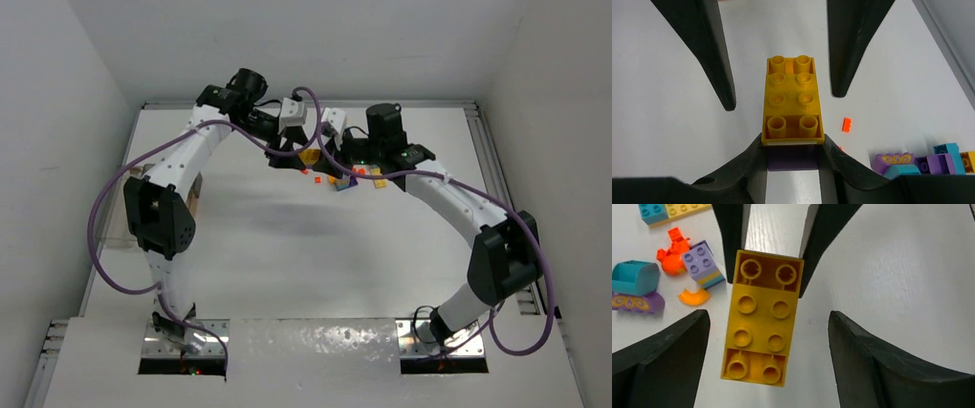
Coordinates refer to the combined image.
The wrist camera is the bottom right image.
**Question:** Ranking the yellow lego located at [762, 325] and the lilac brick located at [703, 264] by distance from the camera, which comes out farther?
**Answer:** I'd go with the lilac brick.

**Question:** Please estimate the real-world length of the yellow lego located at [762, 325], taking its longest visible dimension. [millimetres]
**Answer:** 63 millimetres.

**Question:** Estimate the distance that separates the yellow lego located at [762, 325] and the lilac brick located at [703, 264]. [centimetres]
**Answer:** It's about 21.7 centimetres.

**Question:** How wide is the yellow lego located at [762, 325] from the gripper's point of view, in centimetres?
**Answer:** I'd estimate 3.2 centimetres.

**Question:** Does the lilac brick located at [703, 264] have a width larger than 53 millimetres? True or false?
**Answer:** False

